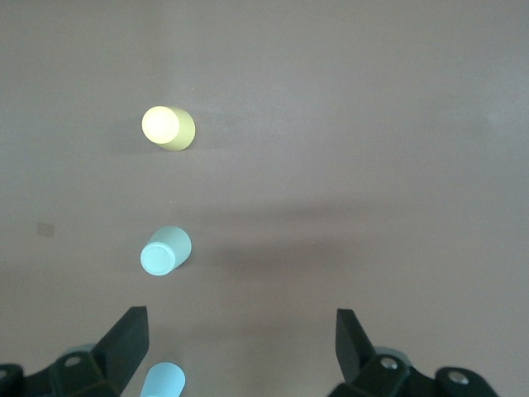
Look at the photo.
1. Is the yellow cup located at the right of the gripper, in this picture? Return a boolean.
false
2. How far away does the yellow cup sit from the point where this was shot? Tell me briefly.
About 48.1 centimeters.
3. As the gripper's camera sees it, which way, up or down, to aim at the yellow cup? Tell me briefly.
Camera frame says up.
